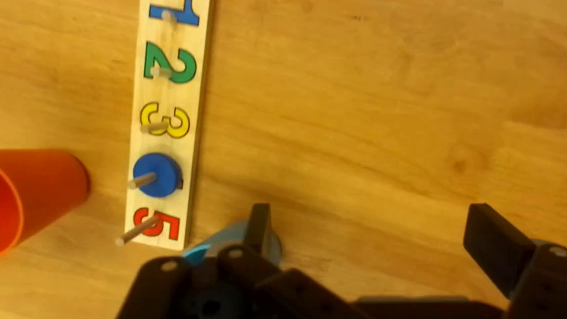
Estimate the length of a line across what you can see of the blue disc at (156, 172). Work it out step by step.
Real size ≈ 3.8 cm
Opposite edges: (148, 153), (167, 195)
Apparent size = √((167 − 148)² + (195 − 153)²) = 46 px
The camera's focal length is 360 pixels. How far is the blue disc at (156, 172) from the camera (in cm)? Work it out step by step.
Depth = focal length × real size ÷ apparent size = 360 × 3.8 ÷ 46 = 29.7 cm
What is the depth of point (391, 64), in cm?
28.6
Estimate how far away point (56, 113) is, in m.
0.32
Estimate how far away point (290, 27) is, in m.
0.29
